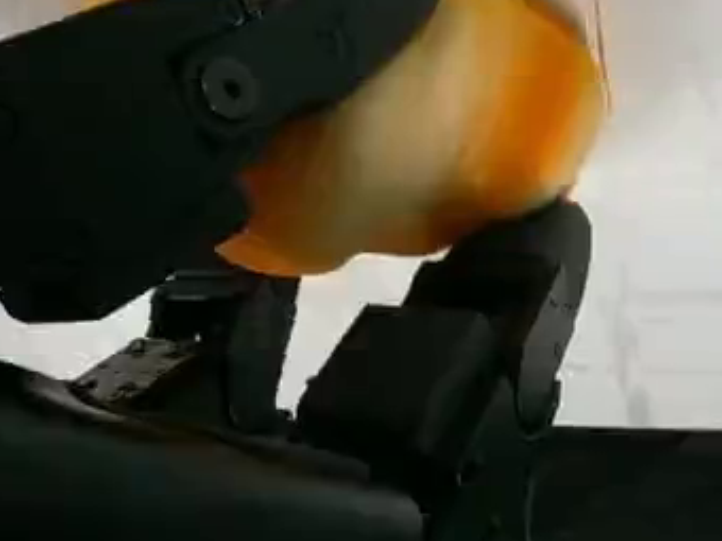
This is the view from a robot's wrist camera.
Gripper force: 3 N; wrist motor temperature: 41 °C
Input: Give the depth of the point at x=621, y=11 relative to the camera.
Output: roughly 0.147 metres
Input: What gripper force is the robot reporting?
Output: 3 N
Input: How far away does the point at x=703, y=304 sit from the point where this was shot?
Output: roughly 0.273 metres
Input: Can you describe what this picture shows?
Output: Black robotic gripper parts are close to a blurry orange and whitish object, with a pale background behind them.
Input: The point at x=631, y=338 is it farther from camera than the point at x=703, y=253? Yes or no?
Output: yes
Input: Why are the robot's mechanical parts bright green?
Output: They aren't green; the mechanical parts are black.
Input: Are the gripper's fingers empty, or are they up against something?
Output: Up against something
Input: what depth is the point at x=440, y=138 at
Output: roughly 0.126 metres
